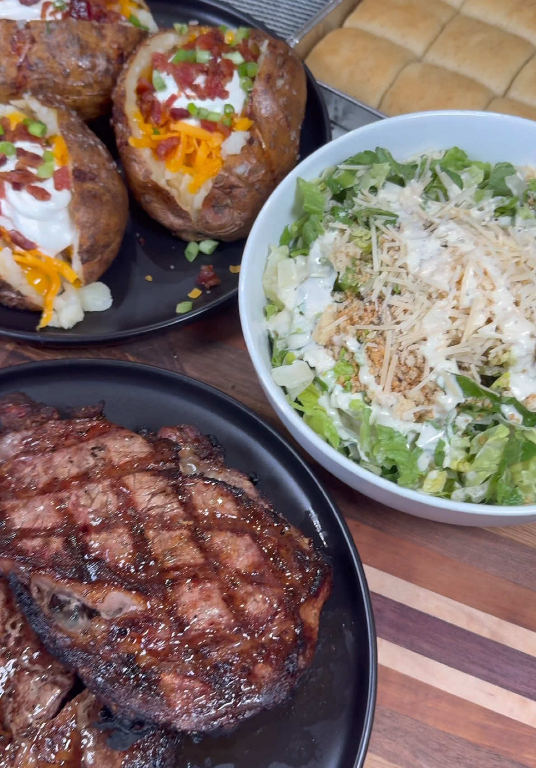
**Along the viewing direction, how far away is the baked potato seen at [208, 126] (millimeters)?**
Around 412 mm.

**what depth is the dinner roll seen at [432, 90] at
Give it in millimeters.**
The depth is 487 mm.

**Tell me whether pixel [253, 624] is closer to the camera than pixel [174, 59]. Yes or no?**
yes

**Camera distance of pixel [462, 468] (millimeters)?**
Roughly 342 mm from the viewpoint.

